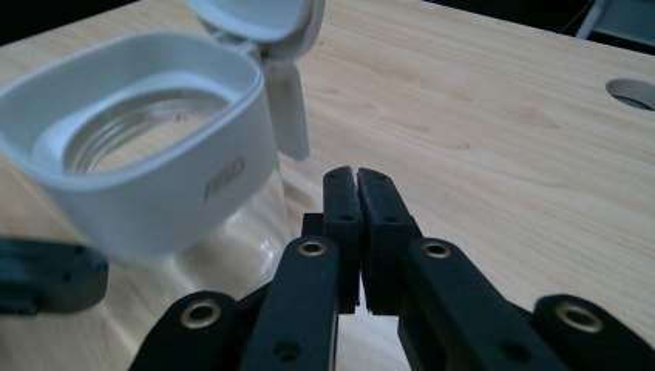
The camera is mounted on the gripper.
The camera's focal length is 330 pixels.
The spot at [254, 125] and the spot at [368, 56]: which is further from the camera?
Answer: spot at [368, 56]
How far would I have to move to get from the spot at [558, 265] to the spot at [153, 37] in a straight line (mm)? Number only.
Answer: 222
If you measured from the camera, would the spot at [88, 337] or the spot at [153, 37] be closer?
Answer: spot at [153, 37]
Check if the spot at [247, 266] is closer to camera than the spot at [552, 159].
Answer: yes
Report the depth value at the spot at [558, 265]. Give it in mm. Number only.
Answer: 175
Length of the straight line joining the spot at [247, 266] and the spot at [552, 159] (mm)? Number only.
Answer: 213
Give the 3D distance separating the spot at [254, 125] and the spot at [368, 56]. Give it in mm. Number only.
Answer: 254
